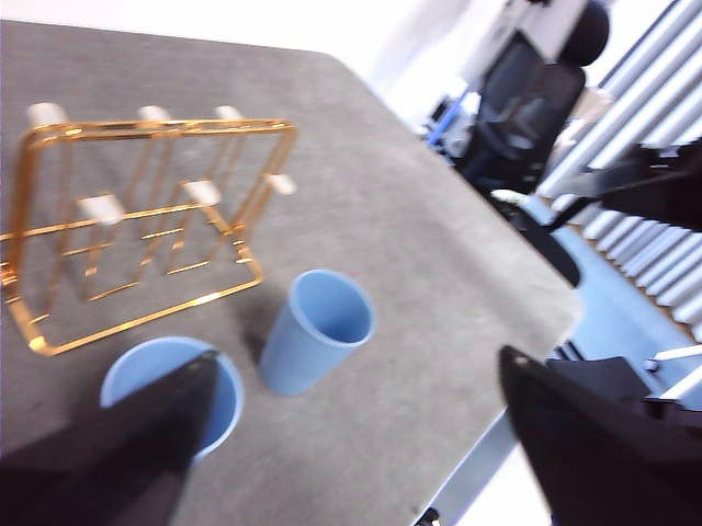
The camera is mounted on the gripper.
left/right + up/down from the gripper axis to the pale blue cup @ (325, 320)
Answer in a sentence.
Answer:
The in-plane displacement from the gripper axis to the pale blue cup @ (325, 320) amounts to 1.3 in to the left and 5.9 in down.
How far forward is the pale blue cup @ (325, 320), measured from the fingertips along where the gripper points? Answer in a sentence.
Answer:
The pale blue cup @ (325, 320) is 12.6 in ahead.
